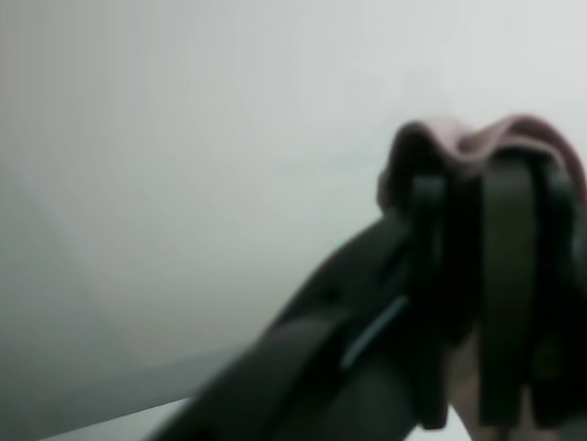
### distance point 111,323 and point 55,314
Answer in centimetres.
The distance is about 4.6 centimeters.

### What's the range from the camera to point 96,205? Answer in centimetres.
Somewhere near 61.3 centimeters.

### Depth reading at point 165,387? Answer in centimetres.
About 69.9 centimeters from the camera.

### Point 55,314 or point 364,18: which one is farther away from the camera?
Point 55,314.

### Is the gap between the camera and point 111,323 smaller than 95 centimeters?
yes

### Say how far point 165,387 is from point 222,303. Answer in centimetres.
Roughly 11.5 centimeters in a straight line.

